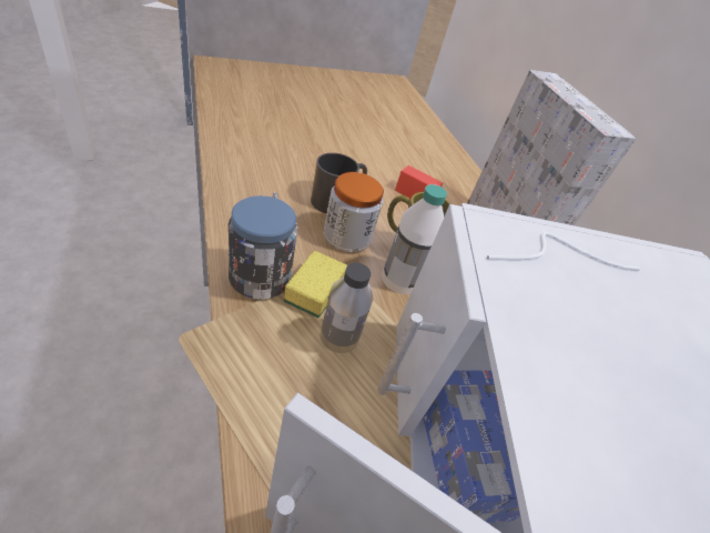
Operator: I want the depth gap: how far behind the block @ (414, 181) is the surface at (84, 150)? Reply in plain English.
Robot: by 1302 millimetres
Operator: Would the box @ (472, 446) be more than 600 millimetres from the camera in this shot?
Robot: no
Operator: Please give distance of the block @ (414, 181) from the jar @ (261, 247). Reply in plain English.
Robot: The distance is about 404 millimetres.
